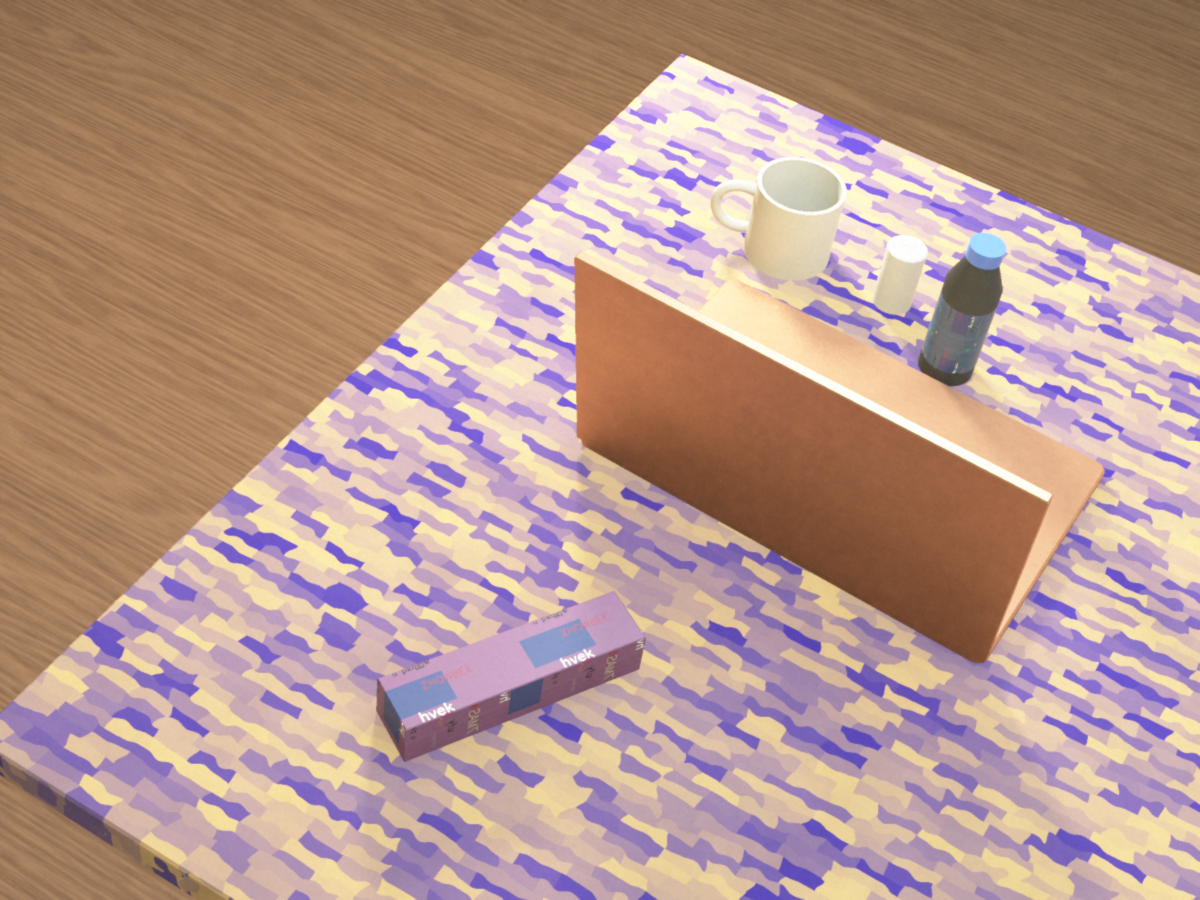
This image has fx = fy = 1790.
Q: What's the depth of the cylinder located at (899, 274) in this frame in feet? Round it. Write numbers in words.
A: Five feet.
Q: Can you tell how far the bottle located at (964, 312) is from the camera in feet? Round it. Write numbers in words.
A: Five feet.
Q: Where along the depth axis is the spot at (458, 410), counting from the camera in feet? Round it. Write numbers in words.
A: Five feet.
